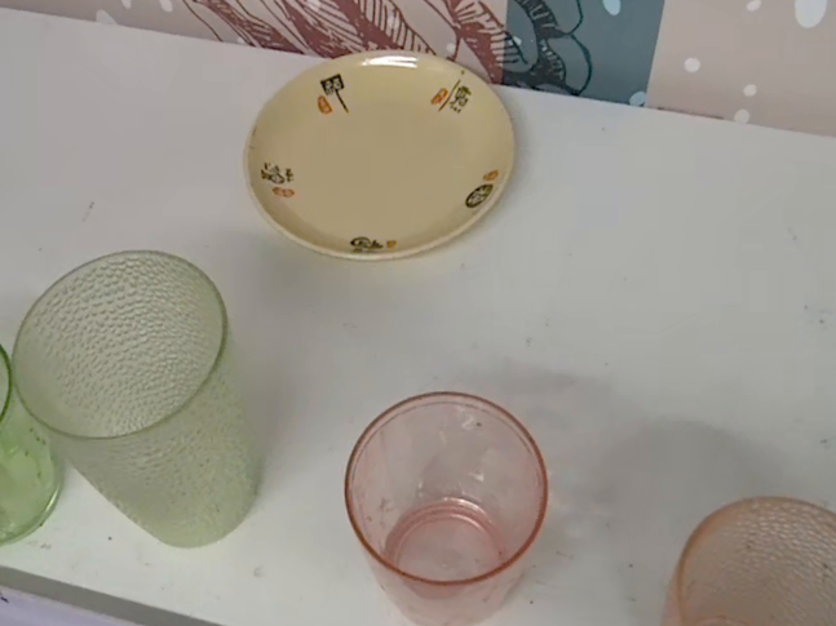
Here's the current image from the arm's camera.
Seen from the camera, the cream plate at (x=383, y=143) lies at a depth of 50.9 centimetres.
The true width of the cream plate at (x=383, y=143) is 15.1 centimetres.
